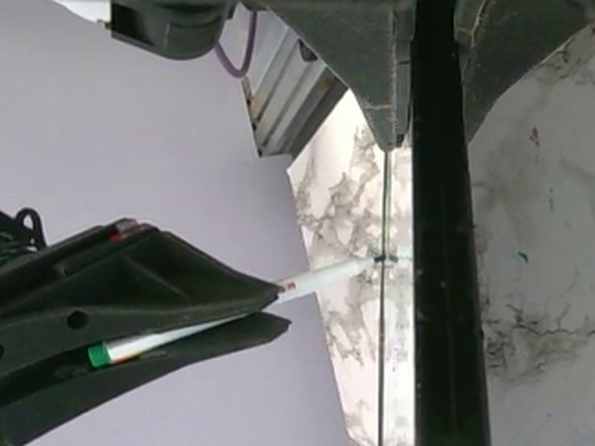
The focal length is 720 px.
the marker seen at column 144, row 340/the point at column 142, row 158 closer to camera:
the marker seen at column 144, row 340
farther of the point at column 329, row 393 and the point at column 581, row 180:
the point at column 329, row 393
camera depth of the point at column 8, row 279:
32 centimetres
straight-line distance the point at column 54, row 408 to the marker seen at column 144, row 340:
5 centimetres
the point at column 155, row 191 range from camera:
75 centimetres
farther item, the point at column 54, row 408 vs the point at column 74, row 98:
the point at column 74, row 98
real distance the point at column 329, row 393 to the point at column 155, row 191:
27 centimetres
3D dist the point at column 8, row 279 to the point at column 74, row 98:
48 centimetres
